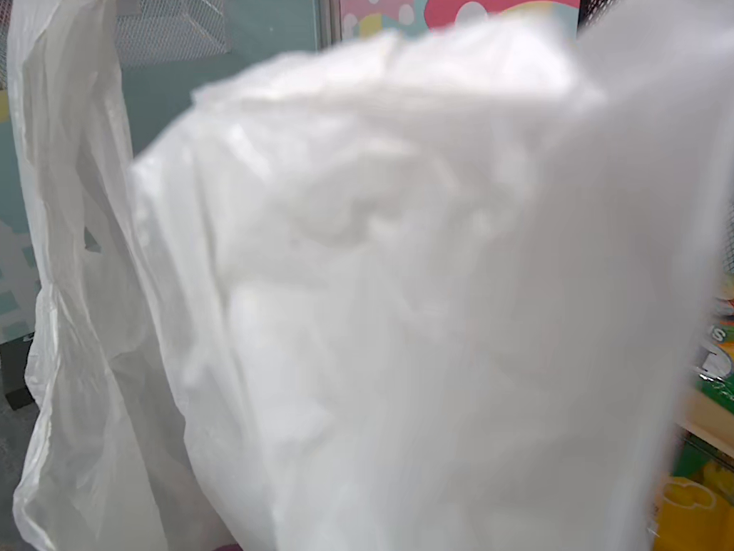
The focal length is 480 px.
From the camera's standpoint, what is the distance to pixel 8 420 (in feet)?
1.808

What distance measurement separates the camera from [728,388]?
313 millimetres

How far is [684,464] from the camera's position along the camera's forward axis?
390 mm

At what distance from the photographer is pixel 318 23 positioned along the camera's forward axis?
79.3 cm

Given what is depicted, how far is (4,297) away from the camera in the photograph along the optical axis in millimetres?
663

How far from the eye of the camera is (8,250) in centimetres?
64.4
